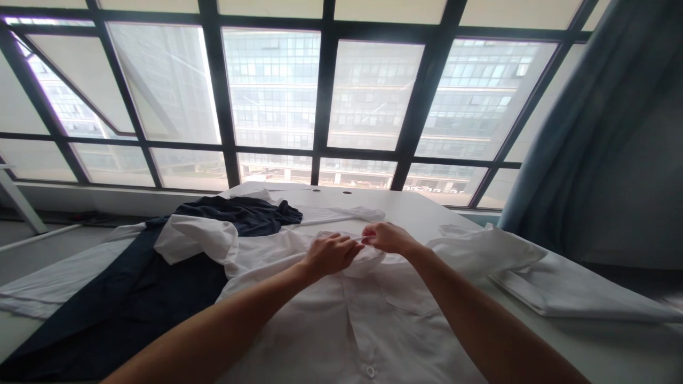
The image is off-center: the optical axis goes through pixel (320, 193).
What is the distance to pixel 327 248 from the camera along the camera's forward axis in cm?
32.7

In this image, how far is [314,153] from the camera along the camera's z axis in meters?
1.551

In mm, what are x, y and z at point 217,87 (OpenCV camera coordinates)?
(-802, -1094, 1325)

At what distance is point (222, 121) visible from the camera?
145.6cm

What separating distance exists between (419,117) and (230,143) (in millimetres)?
1658

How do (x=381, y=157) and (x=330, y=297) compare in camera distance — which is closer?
(x=330, y=297)

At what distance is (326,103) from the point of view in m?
1.376

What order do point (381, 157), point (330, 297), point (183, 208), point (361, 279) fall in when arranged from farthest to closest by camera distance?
1. point (381, 157)
2. point (183, 208)
3. point (361, 279)
4. point (330, 297)

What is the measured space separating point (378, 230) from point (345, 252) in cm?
9.8

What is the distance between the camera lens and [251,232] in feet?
1.790

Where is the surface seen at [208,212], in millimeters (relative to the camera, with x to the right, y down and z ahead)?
(-410, 91, 618)

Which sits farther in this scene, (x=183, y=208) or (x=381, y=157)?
(x=381, y=157)

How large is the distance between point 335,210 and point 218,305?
555mm

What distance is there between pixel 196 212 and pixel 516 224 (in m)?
2.472

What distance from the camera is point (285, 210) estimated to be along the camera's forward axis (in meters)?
0.693

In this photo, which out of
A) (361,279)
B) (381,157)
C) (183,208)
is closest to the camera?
(361,279)

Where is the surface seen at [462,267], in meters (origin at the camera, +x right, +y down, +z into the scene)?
(0.336, 0.235, 0.407)

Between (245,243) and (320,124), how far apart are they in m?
1.376

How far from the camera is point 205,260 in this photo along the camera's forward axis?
39.4 centimetres

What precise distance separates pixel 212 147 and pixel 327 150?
105.5 cm

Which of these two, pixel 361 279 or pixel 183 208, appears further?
pixel 183 208

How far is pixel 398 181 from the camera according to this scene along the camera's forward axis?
1.659 meters

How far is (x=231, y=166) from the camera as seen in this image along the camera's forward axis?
1.700m
